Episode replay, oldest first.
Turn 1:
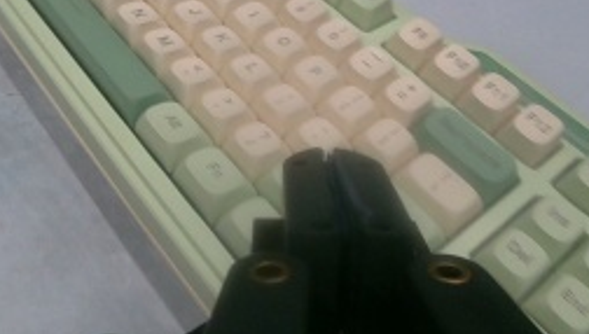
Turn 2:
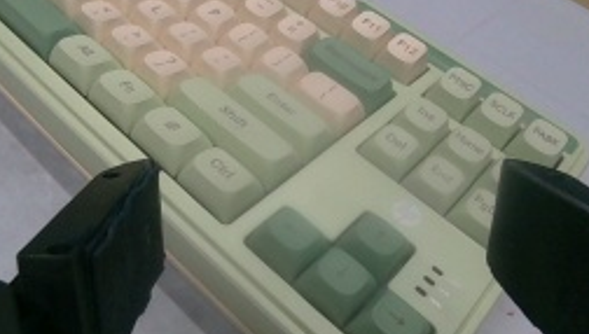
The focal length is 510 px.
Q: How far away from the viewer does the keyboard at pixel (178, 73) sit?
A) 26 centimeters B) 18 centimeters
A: B) 18 centimeters
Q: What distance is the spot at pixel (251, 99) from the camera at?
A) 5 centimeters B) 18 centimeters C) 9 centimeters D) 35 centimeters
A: B) 18 centimeters
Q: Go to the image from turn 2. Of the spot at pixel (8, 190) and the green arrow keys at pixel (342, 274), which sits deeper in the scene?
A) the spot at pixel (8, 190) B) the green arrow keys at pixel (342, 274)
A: A) the spot at pixel (8, 190)
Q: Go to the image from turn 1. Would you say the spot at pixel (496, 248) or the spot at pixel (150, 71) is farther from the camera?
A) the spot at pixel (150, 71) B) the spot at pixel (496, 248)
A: A) the spot at pixel (150, 71)
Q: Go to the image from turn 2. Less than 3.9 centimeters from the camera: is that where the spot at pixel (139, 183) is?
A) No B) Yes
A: A) No
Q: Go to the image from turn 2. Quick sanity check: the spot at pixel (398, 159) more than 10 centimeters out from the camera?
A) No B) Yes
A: B) Yes
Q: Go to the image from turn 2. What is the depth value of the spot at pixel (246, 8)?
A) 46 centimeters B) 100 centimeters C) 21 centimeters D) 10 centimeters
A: C) 21 centimeters
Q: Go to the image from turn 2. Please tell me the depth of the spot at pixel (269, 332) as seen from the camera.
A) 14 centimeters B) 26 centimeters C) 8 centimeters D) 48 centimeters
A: A) 14 centimeters
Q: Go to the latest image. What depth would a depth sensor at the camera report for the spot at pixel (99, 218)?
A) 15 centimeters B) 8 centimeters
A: B) 8 centimeters
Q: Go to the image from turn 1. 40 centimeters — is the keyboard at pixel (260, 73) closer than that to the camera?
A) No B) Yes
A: B) Yes
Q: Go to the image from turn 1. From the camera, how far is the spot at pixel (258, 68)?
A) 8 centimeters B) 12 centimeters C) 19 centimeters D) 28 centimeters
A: C) 19 centimeters
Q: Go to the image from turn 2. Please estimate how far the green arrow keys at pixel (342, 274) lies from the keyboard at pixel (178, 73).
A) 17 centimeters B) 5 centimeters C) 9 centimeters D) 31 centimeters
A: C) 9 centimeters
